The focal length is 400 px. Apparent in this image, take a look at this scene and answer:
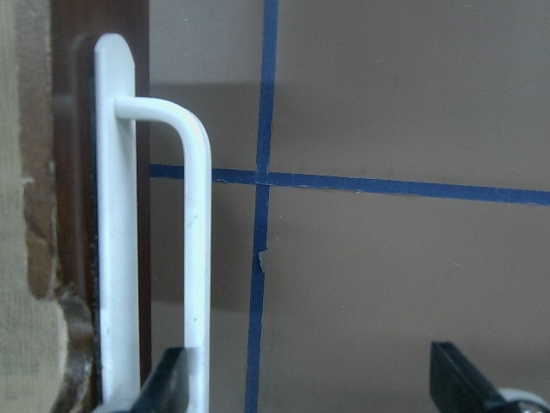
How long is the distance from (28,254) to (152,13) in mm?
228

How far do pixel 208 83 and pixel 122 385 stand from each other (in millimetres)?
210

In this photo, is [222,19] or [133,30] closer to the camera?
[133,30]

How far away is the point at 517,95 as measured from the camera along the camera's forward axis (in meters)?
0.271

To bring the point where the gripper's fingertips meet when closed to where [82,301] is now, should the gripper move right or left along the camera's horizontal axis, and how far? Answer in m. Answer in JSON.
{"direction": "left", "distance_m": 0.075}

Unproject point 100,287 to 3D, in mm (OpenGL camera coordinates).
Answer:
(-62, -29, -136)

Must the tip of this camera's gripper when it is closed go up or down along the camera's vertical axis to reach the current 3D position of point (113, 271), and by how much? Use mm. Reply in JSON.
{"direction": "up", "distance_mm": 37}

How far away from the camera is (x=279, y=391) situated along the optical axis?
1.012ft

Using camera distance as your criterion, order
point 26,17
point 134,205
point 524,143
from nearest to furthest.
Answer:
point 26,17 < point 134,205 < point 524,143

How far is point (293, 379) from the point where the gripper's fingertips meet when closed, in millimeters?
165

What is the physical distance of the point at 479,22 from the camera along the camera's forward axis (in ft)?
0.881

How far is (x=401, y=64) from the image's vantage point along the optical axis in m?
0.276

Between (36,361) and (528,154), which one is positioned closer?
(36,361)

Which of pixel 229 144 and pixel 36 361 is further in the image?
pixel 229 144

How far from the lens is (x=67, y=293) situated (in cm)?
12.2

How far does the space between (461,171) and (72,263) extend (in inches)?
9.90

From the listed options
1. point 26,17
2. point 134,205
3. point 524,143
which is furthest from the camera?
point 524,143

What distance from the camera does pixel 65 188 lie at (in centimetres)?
11.8

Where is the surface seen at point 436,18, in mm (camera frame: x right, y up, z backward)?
(107, 127, -271)

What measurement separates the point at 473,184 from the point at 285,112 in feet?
0.468

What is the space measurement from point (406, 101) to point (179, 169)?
17.1 centimetres

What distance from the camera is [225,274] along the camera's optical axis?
302 mm

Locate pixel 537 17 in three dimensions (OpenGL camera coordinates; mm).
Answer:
(173, 125, -265)

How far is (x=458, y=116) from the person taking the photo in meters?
0.276

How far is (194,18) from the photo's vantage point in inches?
11.17

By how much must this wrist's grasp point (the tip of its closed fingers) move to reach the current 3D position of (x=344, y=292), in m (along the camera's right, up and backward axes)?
(0.037, -0.006, -0.137)

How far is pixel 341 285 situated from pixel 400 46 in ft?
0.574
